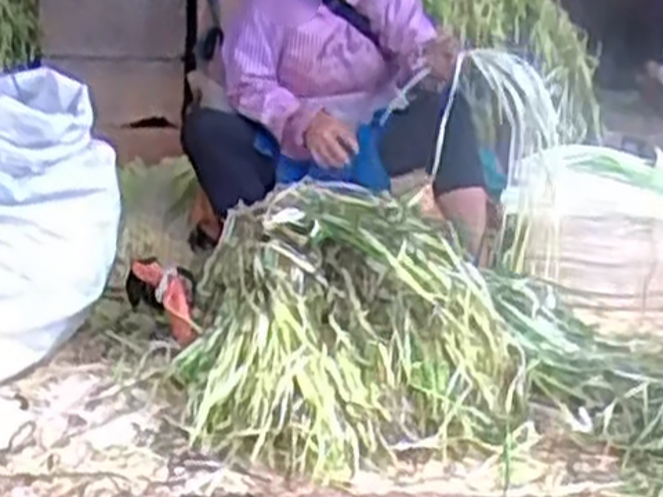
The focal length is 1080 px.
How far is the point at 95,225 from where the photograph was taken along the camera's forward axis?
74.08 inches

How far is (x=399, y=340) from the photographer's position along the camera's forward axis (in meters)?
1.746

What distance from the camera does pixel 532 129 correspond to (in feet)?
7.854

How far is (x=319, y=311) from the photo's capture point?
172.9 centimetres

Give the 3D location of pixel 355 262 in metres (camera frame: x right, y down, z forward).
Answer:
(0.041, 0.025, 1.831)

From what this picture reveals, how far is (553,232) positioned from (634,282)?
0.633ft

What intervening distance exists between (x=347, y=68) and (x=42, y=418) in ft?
3.456

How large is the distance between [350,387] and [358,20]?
950 mm

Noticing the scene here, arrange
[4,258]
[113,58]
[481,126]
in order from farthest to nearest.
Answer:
[113,58] > [481,126] > [4,258]

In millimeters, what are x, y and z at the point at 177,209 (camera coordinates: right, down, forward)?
(-353, -90, 2471)

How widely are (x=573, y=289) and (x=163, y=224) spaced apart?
921mm

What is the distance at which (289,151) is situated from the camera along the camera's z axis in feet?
7.290

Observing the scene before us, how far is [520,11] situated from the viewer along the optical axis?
2.825 m

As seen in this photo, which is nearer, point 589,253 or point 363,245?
point 363,245

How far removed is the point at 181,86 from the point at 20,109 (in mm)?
1114

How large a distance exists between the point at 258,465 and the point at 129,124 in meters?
1.536

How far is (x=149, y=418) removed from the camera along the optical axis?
1.689 metres

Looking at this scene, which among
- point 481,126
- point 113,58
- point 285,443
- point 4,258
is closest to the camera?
point 285,443

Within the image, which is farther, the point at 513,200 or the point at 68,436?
the point at 513,200

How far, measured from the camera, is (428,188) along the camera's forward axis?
2.295 metres

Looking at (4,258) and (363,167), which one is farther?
(363,167)

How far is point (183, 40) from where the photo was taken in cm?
286.7

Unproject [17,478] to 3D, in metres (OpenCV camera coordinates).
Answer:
(-0.453, 0.331, 1.543)
